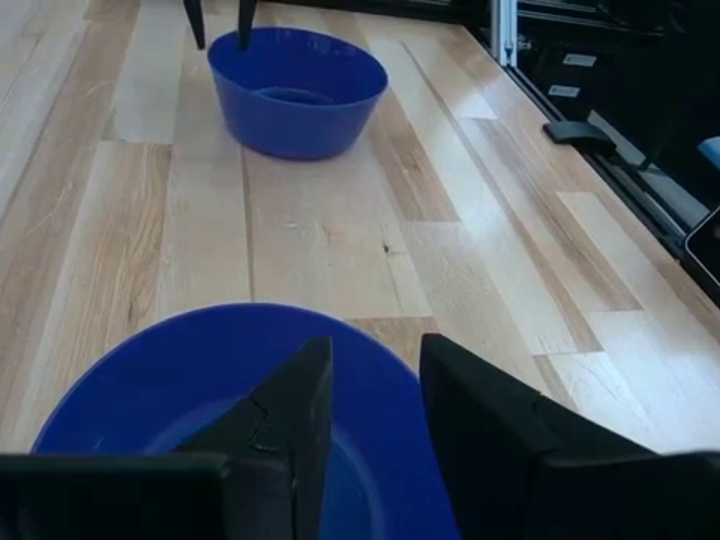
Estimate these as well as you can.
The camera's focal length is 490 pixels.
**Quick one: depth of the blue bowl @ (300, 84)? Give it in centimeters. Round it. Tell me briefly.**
Looking through the camera, the blue bowl @ (300, 84) is about 38 centimeters away.

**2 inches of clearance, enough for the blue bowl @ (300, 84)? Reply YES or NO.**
NO.

